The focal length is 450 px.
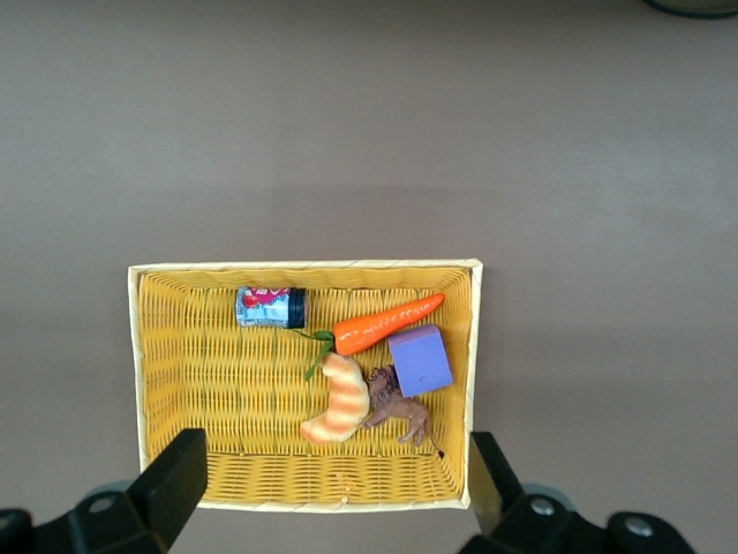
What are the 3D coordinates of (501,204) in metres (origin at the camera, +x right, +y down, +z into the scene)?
(0.158, -0.091, 0.546)

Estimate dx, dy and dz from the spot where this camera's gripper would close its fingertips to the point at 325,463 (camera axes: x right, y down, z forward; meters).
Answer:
(-0.047, 0.174, 0.399)

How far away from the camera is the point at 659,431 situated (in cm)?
57.3

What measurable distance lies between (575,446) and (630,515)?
0.543 metres

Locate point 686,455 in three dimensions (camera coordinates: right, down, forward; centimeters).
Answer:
(41.1, 23.0, 57.6)

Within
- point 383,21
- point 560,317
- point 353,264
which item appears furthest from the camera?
point 560,317

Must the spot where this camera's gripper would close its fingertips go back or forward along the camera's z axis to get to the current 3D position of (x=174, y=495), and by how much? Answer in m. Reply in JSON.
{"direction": "back", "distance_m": 0.040}

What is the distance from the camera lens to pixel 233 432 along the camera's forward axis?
0.571 m

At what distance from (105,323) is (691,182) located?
0.750 metres

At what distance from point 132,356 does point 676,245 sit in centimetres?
69.8

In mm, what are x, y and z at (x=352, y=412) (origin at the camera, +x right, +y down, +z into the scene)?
(-23, 160, 533)

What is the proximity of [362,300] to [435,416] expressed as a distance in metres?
0.171

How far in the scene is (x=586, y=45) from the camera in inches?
20.81

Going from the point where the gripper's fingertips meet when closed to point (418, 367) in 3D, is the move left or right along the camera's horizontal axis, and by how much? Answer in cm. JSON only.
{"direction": "right", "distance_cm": 6.3}

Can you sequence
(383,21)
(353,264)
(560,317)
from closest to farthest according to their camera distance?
(353,264) < (383,21) < (560,317)

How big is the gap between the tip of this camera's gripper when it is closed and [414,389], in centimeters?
35.3

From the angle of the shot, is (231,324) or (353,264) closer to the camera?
(353,264)

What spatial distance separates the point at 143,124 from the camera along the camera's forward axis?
1.754 ft

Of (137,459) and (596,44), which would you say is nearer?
(596,44)

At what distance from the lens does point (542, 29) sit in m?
0.527

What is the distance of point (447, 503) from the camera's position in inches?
19.90

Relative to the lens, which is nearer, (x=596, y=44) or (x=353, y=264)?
(x=353, y=264)

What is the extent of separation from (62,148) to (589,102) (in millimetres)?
641

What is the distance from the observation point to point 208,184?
542mm

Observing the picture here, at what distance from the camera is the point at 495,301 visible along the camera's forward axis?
557mm

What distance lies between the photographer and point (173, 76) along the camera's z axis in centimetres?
52.9

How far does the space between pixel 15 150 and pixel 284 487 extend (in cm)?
52.2
